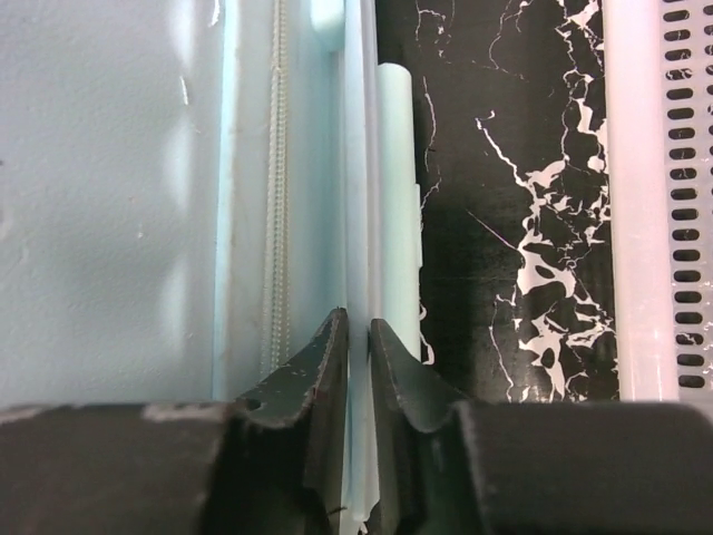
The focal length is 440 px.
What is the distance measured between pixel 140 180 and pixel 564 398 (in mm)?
205

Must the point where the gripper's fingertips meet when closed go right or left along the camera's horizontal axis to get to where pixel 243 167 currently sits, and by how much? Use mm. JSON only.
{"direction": "left", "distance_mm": 30}

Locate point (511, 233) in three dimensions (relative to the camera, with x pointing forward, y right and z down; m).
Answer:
(0.224, 0.078, -0.020)

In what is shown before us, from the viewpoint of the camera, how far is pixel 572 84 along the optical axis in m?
0.220

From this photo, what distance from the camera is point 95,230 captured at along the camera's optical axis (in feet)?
0.279

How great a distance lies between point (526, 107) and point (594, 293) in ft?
0.332

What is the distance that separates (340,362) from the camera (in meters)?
0.124

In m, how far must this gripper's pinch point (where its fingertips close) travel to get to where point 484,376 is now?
0.104

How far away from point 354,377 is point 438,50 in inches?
7.58

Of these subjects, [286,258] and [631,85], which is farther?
[631,85]

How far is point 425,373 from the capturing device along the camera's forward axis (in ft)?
0.311

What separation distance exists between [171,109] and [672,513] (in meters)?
0.111

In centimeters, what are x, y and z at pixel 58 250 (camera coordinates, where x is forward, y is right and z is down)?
(7.9, -5.6, -0.4)

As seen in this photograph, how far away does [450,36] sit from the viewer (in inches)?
9.44

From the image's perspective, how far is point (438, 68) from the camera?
0.241 metres

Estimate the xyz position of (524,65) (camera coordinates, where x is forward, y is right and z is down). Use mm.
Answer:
(228, 86, -109)

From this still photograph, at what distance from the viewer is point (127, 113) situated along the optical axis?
92 mm

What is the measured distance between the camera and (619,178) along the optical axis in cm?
18.4

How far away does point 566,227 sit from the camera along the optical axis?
0.217 metres

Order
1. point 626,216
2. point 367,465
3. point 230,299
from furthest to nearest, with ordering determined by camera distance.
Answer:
1. point 626,216
2. point 367,465
3. point 230,299

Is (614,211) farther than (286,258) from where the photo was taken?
Yes

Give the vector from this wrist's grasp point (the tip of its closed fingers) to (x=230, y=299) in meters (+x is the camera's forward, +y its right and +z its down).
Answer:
(-0.038, -0.032, -0.012)

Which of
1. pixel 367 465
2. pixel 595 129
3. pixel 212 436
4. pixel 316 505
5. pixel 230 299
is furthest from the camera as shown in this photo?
pixel 595 129

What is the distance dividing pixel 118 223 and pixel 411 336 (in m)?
0.140

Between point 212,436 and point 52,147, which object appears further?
point 52,147

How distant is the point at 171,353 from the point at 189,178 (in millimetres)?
41

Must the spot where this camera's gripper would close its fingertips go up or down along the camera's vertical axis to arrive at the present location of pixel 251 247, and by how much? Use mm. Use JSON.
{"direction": "up", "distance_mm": 26}
